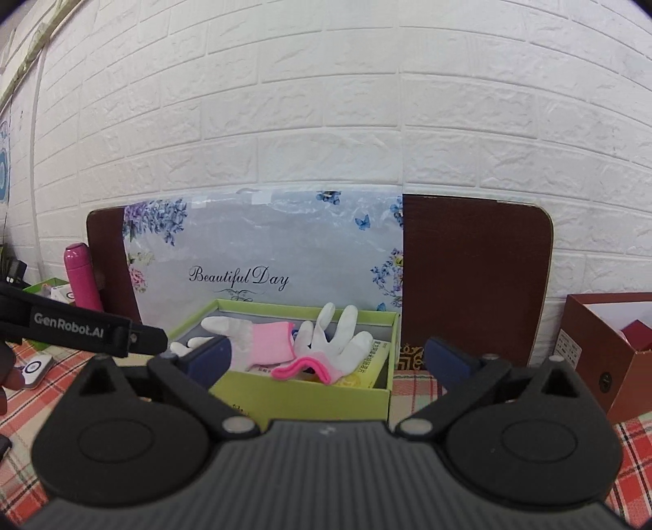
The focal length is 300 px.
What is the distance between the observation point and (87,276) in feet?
1.58

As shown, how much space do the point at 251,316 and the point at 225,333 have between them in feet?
0.24

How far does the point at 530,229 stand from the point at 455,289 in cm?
13.1

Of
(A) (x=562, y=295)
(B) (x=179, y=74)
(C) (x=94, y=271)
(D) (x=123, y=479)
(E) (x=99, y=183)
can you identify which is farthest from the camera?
(C) (x=94, y=271)

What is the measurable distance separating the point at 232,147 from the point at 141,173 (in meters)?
0.20

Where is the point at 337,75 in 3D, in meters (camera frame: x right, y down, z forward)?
(0.015, -0.254, 0.352)

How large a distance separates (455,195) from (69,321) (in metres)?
0.40

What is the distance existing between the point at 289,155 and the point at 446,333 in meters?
0.33

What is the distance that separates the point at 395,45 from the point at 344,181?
20.8 cm

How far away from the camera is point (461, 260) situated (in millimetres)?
357

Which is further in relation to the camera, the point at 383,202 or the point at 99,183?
the point at 99,183

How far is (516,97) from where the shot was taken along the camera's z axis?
30.3 centimetres

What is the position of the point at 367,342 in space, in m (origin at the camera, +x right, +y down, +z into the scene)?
(0.048, 0.092, 0.345)

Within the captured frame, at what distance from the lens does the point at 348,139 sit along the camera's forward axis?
37.4 centimetres

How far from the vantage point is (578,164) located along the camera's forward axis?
0.30 meters

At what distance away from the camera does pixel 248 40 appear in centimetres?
35.9

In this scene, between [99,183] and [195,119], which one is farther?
[99,183]

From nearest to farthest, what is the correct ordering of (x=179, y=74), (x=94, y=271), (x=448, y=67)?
(x=448, y=67)
(x=179, y=74)
(x=94, y=271)

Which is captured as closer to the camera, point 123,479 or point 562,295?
point 123,479

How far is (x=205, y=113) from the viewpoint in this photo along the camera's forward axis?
406 millimetres

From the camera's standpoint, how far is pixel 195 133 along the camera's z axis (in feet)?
1.37

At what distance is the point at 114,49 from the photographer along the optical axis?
0.41 m

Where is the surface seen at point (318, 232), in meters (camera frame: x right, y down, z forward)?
(-0.010, -0.041, 0.390)
